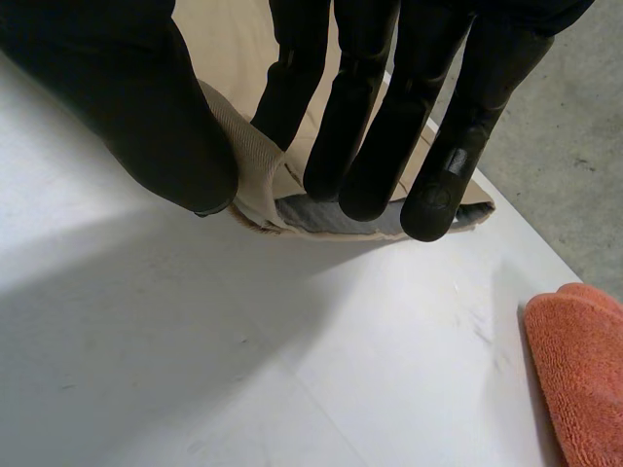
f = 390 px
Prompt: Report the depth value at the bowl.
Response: This image doesn't seem to have a bowl in it.

Prompt: Estimate the real-world distance between the point at (585, 370) and the point at (245, 249).
Response: Roughly 9.5 inches.

Prompt: Give a pixel on the orange towel, and its distance along the optical axis in inches.
Response: (578, 360), 10.3 inches

